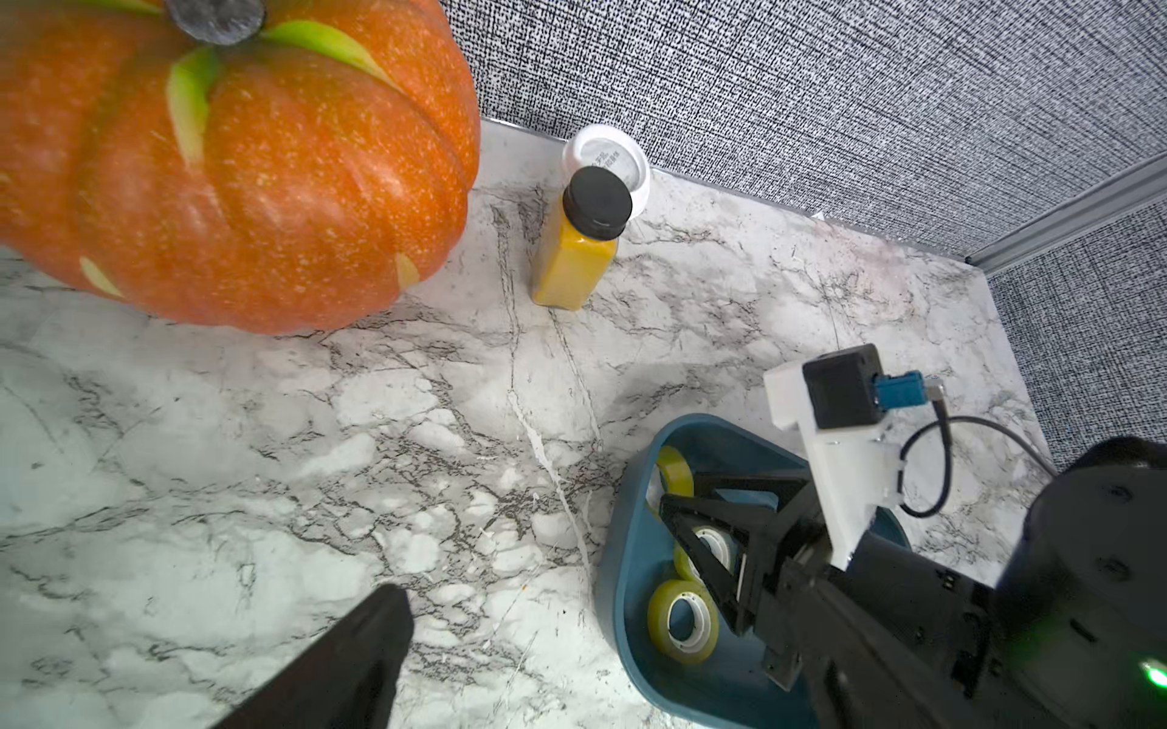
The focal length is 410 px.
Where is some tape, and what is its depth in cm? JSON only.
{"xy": [687, 649], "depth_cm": 27.4}
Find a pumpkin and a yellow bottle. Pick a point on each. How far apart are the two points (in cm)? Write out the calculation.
Pumpkin: at (240, 186), depth: about 15.8 cm
Yellow bottle: at (589, 214), depth: about 23.9 cm
Difference in the image plane: about 13.6 cm
Depth difference = 23.9 - 15.8 = 8.1 cm
Straight-line distance = sqrt(difference in the image plane^2 + depth difference^2) = sqrt(13.6^2 + 8.1^2) = 15.8 cm
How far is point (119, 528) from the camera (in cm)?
20.0
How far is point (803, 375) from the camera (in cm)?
17.7
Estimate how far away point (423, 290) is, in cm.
29.3
